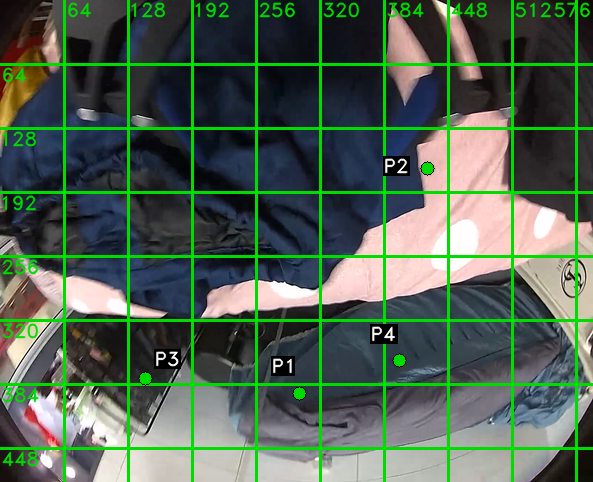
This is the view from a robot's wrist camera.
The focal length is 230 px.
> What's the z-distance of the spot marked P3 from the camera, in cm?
around 72.3 cm
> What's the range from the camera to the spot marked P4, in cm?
around 62.1 cm
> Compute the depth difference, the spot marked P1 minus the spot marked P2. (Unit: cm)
around 33.4 cm
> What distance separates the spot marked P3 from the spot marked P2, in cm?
around 124.2 cm
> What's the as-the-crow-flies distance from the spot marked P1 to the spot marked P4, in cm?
around 35.0 cm
